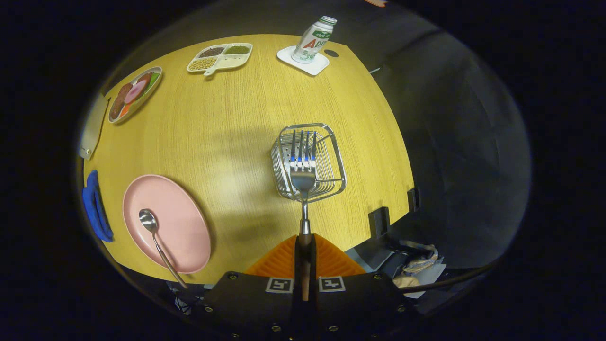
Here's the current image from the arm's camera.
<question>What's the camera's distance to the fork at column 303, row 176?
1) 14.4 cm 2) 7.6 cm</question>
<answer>1</answer>
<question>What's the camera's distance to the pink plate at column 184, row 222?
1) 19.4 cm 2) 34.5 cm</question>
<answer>1</answer>
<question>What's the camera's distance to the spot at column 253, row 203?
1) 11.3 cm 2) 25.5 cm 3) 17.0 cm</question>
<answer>2</answer>
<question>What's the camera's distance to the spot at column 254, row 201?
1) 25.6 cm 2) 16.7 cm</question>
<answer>1</answer>
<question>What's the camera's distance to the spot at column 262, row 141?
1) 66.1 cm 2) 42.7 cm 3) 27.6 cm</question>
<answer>3</answer>
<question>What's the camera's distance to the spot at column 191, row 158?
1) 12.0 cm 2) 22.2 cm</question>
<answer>2</answer>
